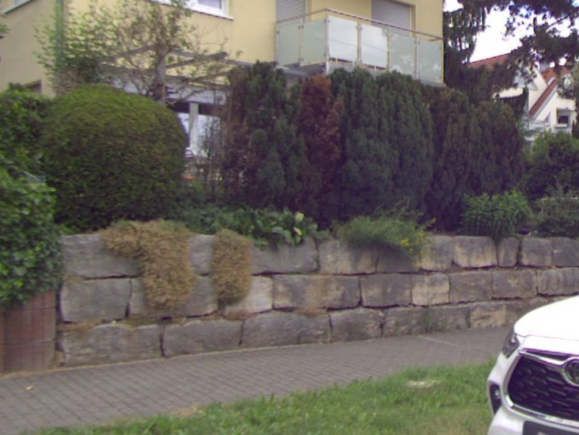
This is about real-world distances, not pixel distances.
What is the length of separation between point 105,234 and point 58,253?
55cm

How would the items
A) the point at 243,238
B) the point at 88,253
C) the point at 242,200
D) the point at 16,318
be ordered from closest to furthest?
the point at 16,318, the point at 88,253, the point at 243,238, the point at 242,200

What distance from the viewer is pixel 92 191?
847cm

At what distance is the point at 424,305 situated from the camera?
10.1 m

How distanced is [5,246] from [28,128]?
1.54 meters

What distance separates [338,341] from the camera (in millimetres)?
9233

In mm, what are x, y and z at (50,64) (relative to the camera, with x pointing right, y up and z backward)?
(-2773, 1751, -10138)

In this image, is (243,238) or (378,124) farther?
(378,124)

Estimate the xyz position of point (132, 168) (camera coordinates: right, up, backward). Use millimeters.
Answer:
(-1544, 478, -8482)

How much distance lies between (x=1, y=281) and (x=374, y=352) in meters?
3.62

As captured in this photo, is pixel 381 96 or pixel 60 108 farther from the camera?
pixel 381 96

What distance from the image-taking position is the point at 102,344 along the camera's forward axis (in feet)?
26.6

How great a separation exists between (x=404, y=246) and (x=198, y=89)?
3082 mm

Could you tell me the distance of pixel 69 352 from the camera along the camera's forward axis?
7962 mm

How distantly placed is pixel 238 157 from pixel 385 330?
8.83 feet

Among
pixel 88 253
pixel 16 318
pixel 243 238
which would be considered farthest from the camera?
pixel 243 238

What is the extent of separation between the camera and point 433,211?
10875 millimetres

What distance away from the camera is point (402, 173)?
10.2 meters

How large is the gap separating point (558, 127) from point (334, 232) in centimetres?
4523

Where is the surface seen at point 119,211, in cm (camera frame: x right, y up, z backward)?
(-171, 6, -863)

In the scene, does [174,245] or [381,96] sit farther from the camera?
[381,96]

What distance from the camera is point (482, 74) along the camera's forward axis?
97.4 feet

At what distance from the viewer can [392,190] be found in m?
10.2
